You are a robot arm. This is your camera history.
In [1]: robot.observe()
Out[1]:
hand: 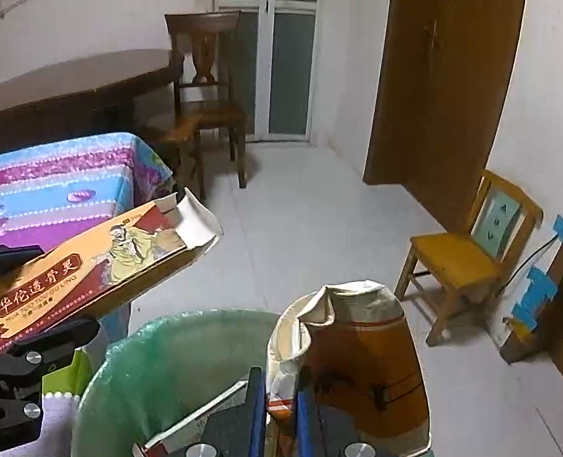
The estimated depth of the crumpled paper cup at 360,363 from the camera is thirteen centimetres.
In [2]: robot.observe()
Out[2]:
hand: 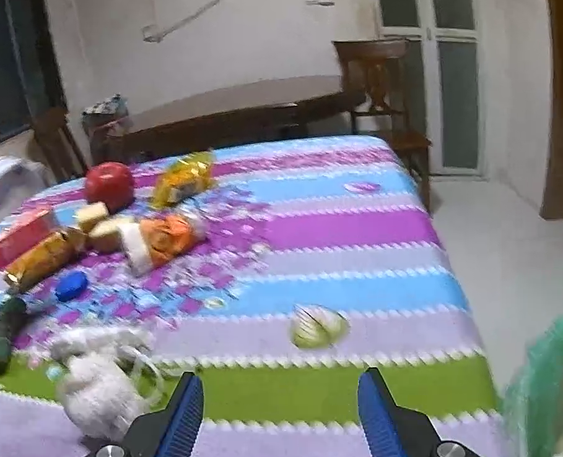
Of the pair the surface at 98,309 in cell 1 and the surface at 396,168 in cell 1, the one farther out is the surface at 396,168 in cell 1.
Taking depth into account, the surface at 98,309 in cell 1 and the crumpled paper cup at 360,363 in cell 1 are thirteen centimetres apart.
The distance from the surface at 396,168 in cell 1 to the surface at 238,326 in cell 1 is one hundred ninety-nine centimetres.
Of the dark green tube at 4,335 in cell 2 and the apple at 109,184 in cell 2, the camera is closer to the dark green tube.
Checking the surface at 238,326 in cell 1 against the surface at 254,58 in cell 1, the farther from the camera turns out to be the surface at 254,58 in cell 1.
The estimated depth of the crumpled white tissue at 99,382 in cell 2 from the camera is eighteen centimetres.
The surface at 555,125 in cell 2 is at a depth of one hundred fifty-three centimetres.
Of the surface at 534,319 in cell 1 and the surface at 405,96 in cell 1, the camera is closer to the surface at 534,319 in cell 1.
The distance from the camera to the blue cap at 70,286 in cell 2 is thirty-three centimetres.
